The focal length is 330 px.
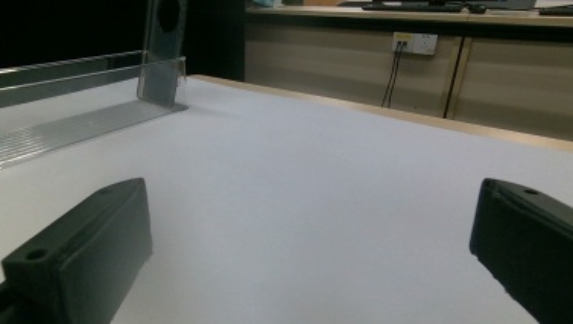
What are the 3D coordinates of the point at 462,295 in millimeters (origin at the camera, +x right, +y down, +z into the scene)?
(100, 76, 187)

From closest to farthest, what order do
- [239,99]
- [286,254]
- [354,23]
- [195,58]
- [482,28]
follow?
[286,254]
[239,99]
[482,28]
[354,23]
[195,58]

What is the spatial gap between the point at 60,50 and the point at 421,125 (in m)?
1.01

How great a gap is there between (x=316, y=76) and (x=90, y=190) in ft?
4.92

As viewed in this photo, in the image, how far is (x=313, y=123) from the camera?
0.43 m

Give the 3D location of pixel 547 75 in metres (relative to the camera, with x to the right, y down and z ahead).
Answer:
(0.996, -0.330, 1.276)

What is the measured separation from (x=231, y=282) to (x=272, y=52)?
1653 millimetres

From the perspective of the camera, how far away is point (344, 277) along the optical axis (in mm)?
198

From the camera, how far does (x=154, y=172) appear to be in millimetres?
312

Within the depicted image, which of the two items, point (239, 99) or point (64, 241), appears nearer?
point (64, 241)

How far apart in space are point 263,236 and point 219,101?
0.33 m

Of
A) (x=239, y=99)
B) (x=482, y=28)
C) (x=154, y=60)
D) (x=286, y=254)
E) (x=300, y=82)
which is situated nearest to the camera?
(x=286, y=254)

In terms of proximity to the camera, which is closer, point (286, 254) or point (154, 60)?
point (286, 254)

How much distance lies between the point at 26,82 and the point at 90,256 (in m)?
0.43

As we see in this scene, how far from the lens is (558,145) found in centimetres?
42.4

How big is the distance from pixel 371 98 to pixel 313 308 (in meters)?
1.51

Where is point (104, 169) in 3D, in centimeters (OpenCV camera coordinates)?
(-17.7, 0.7, 31.5)

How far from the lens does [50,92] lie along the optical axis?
33.4cm

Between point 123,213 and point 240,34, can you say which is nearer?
point 123,213

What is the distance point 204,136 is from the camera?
39.2 centimetres

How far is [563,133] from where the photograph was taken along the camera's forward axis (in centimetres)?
133.3

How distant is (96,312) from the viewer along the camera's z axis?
0.06 meters

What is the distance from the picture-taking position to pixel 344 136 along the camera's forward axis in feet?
1.29
